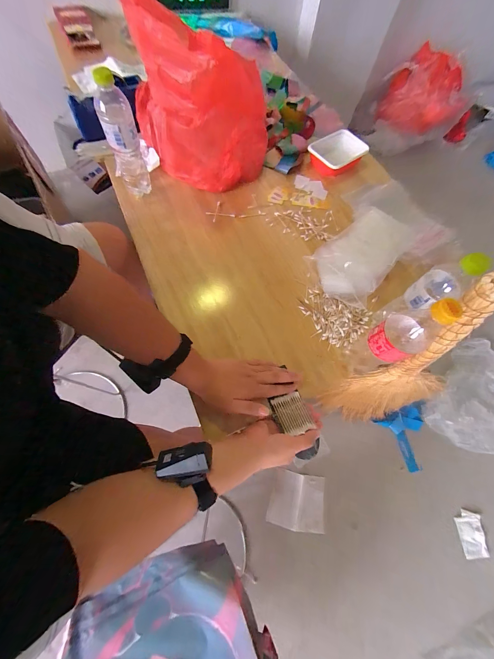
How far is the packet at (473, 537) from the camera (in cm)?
85.4
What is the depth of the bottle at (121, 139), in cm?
53.3
